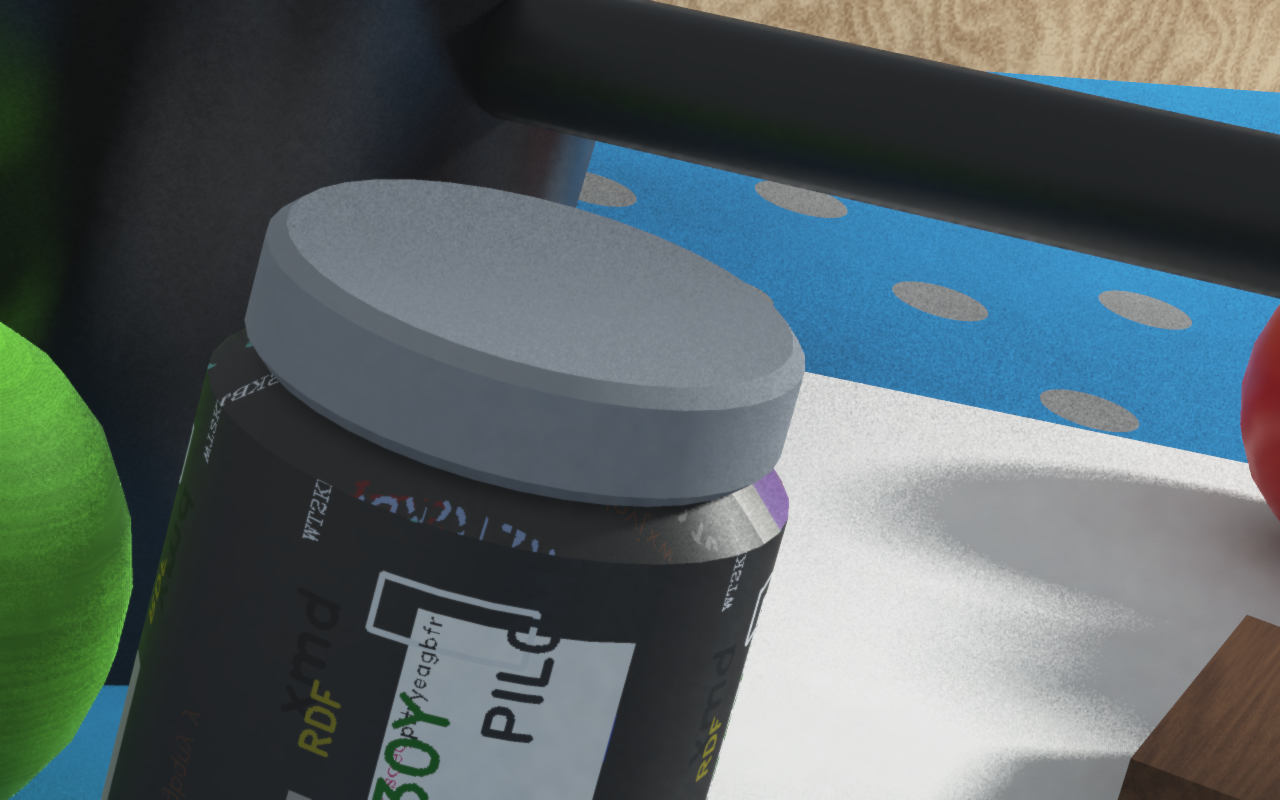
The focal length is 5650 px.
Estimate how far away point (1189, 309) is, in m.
1.165
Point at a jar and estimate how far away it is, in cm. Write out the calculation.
Position in the image: (465, 513)
Endpoints: (183, 465), (761, 607)
Apparent size = √((761 − 183)² + (607 − 465)²) = 595 px
Real size ≈ 7.0 cm
Distance from the camera = focal length × real size ÷ apparent size = 5650 × 7.0 ÷ 595 = 66.5 cm
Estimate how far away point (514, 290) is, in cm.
65.9
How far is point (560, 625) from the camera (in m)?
0.643
